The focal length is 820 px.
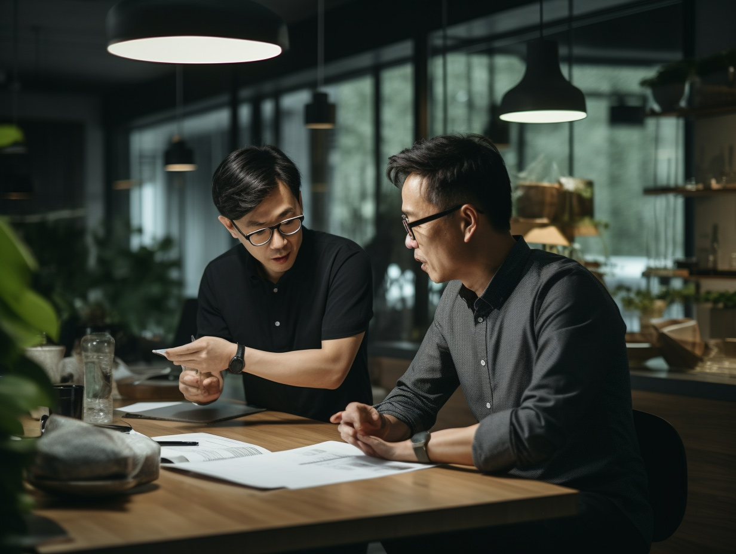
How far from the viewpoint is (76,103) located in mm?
10414

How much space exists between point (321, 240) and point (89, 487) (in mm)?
1388

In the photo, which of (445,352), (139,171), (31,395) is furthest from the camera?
(139,171)

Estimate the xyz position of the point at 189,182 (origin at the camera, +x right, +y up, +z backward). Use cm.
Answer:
(-195, 103, -899)

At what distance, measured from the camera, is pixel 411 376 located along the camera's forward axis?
6.71ft

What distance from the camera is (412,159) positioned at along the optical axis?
1874mm

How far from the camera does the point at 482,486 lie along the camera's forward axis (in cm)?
146

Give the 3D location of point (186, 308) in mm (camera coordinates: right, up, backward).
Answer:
(-736, -130, -3338)

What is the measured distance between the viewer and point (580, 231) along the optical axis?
4.39 m

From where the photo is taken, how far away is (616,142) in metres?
4.35

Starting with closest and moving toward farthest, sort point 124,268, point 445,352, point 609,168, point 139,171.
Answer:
1. point 445,352
2. point 609,168
3. point 124,268
4. point 139,171

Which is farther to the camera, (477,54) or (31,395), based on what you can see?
(477,54)

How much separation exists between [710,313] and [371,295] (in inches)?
79.9

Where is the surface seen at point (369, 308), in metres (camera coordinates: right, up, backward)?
(0.00, -0.09, -2.44)

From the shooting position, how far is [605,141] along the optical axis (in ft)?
14.4

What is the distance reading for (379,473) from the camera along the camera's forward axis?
1545 mm

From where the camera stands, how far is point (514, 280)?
6.11 ft

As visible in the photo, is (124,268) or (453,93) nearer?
(453,93)

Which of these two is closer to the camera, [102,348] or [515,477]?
[515,477]

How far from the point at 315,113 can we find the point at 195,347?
3446mm

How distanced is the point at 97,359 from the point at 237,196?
2.00ft

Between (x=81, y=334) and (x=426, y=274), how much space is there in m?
2.61

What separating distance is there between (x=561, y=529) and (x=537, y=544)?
0.18 ft
